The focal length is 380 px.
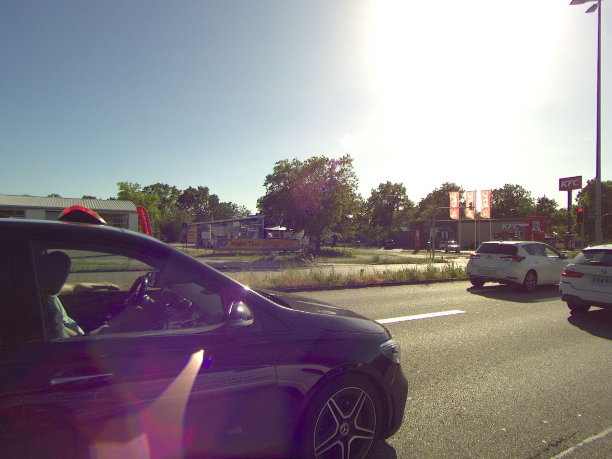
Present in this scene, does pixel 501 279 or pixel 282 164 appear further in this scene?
pixel 282 164

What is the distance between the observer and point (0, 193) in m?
50.3

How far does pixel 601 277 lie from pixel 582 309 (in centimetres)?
152

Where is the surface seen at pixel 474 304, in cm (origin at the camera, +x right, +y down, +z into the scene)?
(365, 156, 834)

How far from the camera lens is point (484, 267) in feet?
37.6

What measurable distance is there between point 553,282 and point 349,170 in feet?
80.7

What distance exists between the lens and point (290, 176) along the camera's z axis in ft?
101

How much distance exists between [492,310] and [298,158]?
26.3 m

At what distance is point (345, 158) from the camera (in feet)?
106

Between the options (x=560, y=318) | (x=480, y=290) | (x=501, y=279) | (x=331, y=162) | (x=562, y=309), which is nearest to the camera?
(x=560, y=318)

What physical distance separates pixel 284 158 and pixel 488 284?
20771 mm

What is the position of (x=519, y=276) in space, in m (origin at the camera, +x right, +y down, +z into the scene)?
(6.06, 1.28, 11.00)

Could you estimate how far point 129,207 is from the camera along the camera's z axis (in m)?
52.0

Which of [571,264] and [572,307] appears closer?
[571,264]

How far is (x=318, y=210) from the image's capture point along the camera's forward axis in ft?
98.9

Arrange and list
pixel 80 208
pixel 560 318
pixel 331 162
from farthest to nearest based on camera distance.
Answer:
pixel 80 208 → pixel 331 162 → pixel 560 318

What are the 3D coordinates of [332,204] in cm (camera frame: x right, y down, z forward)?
(208, -196, 3075)

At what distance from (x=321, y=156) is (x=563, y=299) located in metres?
24.3

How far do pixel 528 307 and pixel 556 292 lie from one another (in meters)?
0.72

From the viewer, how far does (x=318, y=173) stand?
108ft

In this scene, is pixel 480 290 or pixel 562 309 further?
pixel 480 290

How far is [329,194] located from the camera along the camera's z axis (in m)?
32.3

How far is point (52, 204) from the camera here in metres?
47.0
